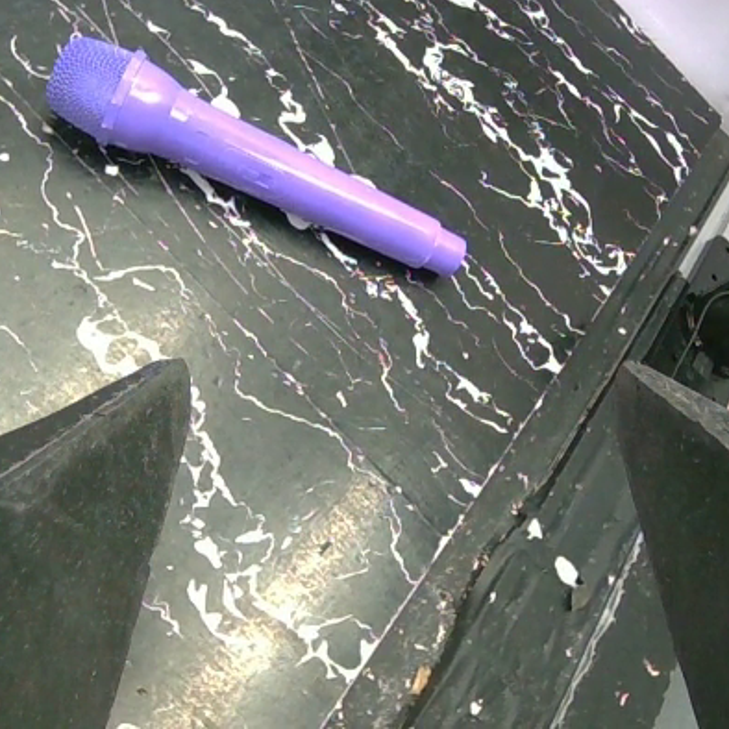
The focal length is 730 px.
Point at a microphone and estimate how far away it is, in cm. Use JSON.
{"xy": [104, 89], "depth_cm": 33.6}
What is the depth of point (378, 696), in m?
0.330
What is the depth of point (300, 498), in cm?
34.7
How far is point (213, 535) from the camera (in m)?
0.321
